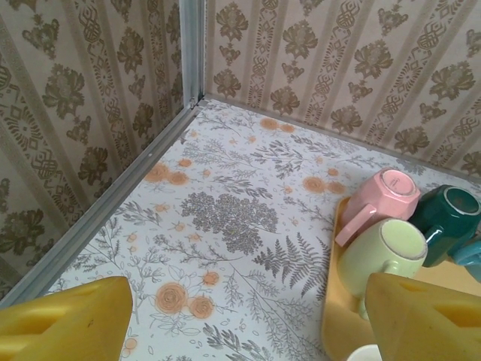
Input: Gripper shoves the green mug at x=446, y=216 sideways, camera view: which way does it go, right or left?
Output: right
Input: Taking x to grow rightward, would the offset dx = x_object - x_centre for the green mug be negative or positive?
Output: positive
